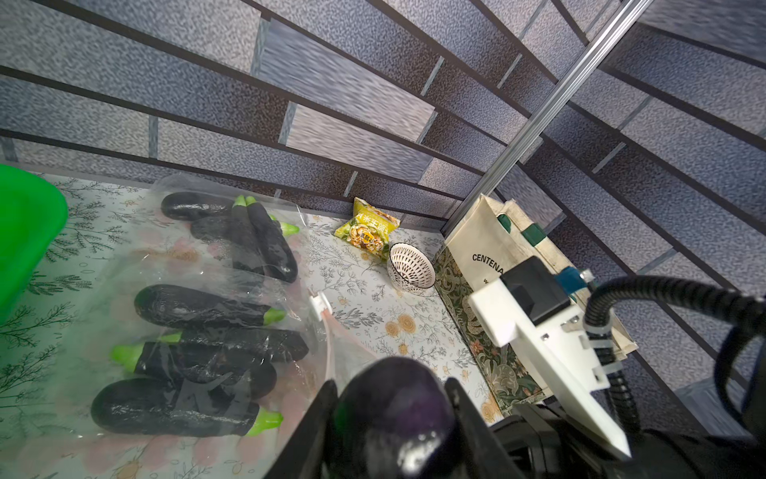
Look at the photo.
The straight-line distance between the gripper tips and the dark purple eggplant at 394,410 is 1 in.
